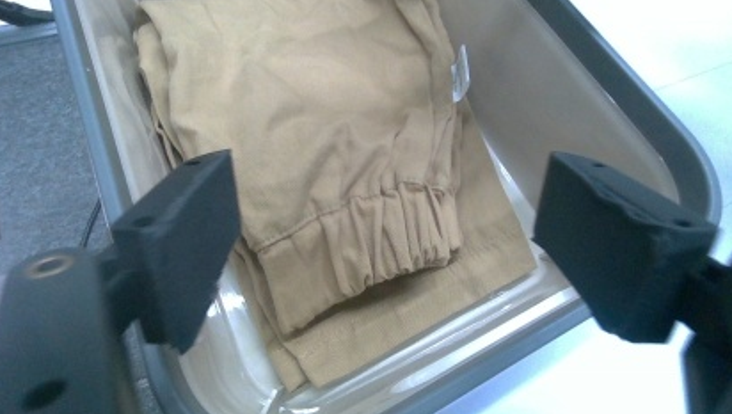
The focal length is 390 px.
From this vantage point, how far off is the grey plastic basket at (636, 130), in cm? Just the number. 15.5
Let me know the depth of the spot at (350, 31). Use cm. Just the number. 24.2
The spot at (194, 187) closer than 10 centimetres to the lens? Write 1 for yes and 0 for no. 1
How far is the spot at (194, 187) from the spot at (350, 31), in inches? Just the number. 7.7
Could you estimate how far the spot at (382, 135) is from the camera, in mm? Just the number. 180
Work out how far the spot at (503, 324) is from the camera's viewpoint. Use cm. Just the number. 18.5
